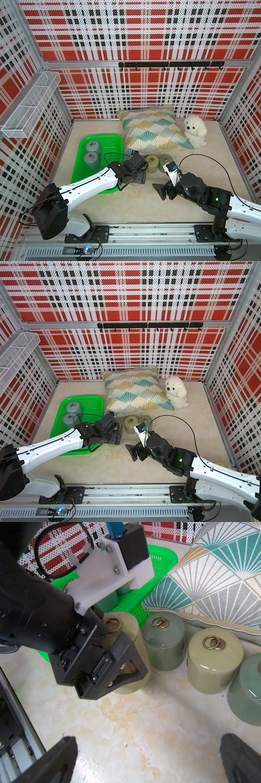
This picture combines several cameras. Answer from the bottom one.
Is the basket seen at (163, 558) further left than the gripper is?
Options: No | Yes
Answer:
No
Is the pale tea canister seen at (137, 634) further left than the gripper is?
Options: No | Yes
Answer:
Yes
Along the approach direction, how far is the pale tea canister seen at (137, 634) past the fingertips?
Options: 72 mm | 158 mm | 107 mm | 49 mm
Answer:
107 mm
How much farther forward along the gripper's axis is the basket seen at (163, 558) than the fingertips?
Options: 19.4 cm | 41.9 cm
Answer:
41.9 cm
